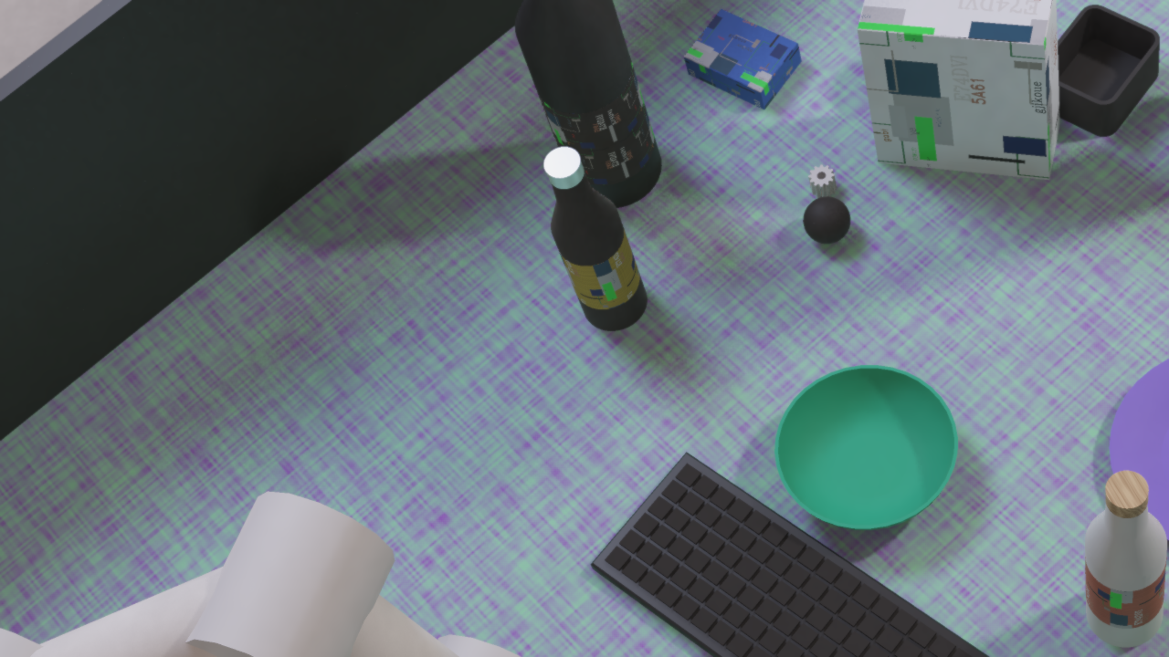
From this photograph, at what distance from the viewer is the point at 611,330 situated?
1987 millimetres

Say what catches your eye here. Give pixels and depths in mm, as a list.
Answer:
- bottle (1125, 565): 1621 mm
- bin (1104, 68): 2017 mm

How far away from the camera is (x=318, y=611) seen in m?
1.430

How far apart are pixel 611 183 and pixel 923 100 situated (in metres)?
0.297

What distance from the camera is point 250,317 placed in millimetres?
2076

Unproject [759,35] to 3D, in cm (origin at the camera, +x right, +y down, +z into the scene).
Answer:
(16.6, -27.8, 208.1)

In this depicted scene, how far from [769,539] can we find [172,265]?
636mm

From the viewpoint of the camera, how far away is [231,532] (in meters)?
1.965

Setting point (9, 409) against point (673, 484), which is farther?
point (9, 409)

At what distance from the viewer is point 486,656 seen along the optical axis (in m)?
1.586

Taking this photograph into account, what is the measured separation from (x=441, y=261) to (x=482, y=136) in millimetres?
142

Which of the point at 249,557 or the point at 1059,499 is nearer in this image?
the point at 249,557

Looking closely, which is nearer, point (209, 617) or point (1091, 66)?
point (209, 617)

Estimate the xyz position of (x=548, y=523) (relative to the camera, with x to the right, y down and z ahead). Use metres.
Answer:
(-0.031, 0.169, 1.906)

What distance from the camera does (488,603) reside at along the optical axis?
1.879 meters

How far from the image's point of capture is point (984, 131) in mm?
1932

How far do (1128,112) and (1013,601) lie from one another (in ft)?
1.589

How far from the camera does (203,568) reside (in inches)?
76.86
